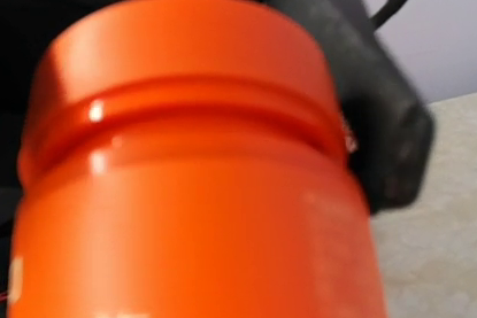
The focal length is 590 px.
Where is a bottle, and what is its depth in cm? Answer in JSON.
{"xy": [194, 276], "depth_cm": 5.6}
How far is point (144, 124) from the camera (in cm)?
6.7
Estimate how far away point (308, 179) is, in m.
0.066
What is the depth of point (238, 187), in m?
0.061
